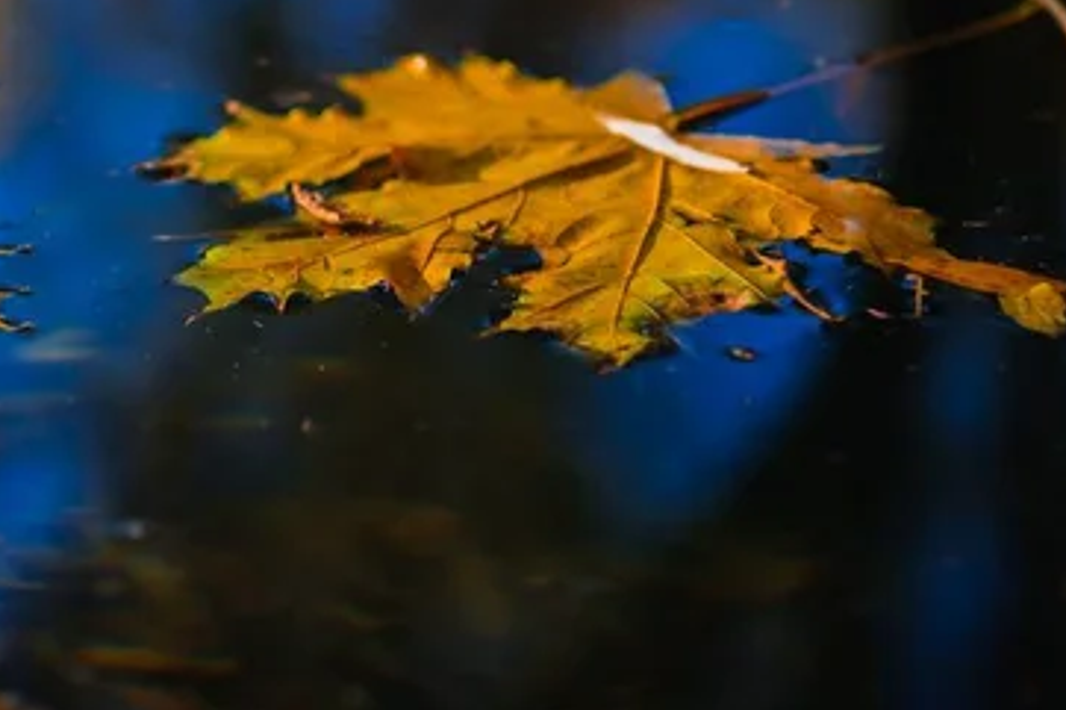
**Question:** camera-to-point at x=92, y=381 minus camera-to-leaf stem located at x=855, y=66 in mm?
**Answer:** -91

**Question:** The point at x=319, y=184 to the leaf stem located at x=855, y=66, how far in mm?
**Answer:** 110

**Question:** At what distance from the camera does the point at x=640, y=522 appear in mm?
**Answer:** 373

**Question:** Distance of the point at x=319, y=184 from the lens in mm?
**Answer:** 442

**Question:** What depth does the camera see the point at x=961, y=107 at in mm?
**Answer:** 471

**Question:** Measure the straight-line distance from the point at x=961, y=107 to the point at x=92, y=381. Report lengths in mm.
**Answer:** 169

